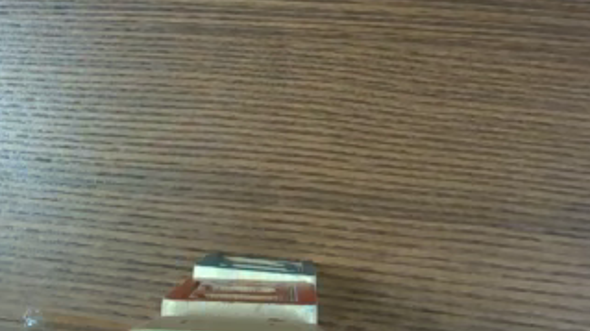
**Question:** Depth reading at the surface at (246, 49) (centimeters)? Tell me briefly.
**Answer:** Estimated at 17.9 centimetres.

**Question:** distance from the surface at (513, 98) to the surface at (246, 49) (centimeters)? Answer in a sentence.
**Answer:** I get 7.7 centimetres.

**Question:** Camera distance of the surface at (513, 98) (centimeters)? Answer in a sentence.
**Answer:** Its depth is about 17.9 centimetres.

